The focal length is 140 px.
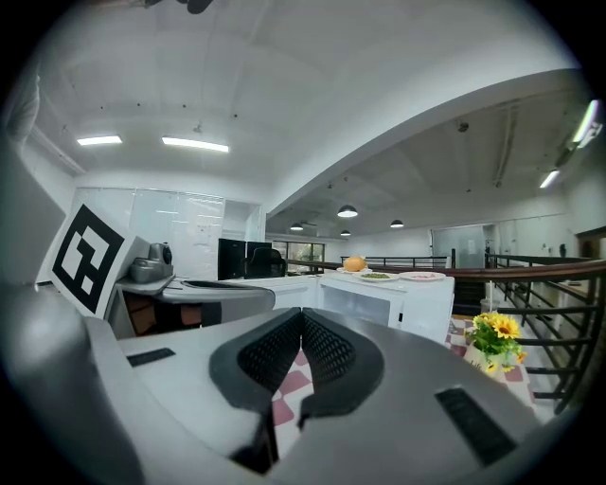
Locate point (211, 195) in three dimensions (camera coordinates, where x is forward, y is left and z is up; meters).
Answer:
(2.955, 2.210, 1.074)

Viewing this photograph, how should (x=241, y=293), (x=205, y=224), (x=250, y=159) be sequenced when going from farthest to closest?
1. (x=250, y=159)
2. (x=205, y=224)
3. (x=241, y=293)

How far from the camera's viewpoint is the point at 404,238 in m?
4.767

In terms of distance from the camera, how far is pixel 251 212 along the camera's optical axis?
368.2cm

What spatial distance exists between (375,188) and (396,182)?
62.1cm

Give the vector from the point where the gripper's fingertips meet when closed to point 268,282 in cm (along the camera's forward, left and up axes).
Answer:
(33.1, 10.9, -8.1)

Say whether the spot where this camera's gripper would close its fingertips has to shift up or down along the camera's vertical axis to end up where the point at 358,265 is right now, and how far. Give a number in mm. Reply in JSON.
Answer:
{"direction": "down", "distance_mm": 48}

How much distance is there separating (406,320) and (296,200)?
8.821 feet

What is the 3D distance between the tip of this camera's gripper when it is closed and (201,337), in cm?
6.9

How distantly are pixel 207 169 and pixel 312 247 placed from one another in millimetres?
4549

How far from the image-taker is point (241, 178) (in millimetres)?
3277

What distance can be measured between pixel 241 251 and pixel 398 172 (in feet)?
12.675

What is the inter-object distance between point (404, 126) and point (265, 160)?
3.373 m

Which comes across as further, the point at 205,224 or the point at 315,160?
the point at 205,224

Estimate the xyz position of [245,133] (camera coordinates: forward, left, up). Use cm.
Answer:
(254.0, 128.3, 234.5)

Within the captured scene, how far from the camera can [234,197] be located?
3.202m

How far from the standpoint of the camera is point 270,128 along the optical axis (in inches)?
98.51

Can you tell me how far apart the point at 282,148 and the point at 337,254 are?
456.6 cm

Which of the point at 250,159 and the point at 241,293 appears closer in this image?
the point at 241,293

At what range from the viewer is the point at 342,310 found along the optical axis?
630 millimetres

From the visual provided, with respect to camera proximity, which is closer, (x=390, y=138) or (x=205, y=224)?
(x=390, y=138)

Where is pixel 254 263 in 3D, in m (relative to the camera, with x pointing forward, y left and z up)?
(1.370, 0.504, -0.230)

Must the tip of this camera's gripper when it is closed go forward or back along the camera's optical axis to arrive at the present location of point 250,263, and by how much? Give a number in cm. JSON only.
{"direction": "forward", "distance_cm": 124.4}

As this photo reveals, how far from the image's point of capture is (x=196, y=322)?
8.1cm

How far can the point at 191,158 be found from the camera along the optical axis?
266.5 cm

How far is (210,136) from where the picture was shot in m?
2.420

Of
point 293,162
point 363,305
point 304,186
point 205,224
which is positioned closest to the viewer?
point 363,305
